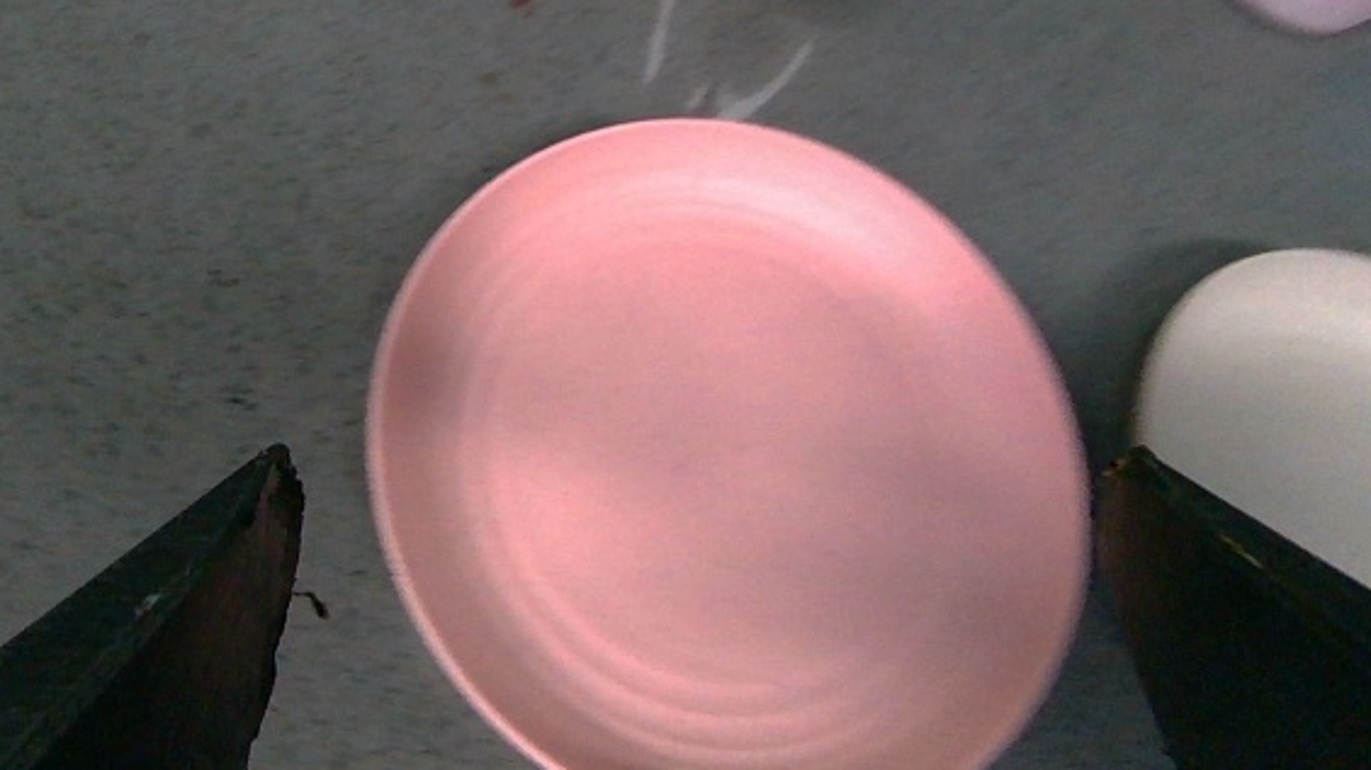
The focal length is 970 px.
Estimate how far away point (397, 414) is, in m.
0.286
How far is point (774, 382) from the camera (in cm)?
34.0
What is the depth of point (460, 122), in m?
0.366
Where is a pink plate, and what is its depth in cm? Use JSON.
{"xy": [725, 455], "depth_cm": 32.1}
